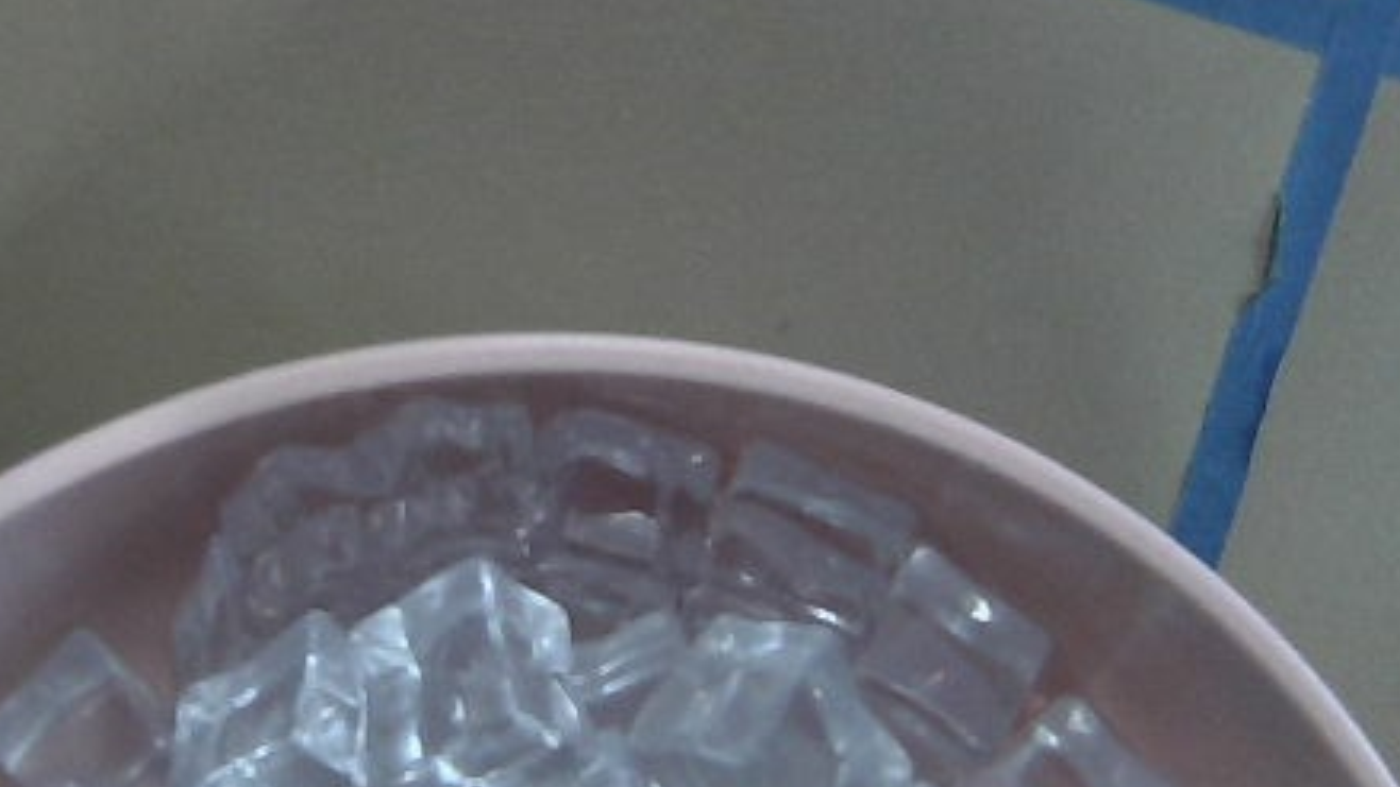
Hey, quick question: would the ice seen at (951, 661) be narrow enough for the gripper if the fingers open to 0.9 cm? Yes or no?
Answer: no
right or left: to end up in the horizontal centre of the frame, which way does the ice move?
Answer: left
